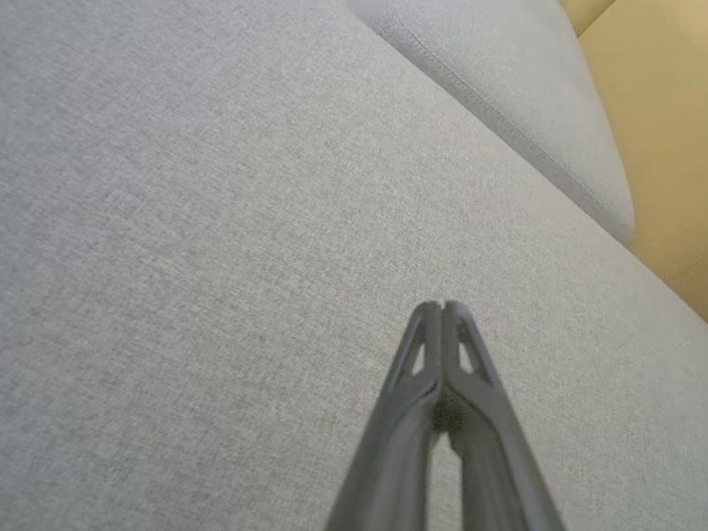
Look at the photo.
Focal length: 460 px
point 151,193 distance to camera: 7.8 inches.
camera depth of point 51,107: 7.8 inches.
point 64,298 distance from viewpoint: 6.5 inches.
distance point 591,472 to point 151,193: 10.6 inches.
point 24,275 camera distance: 6.4 inches.
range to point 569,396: 10.3 inches.
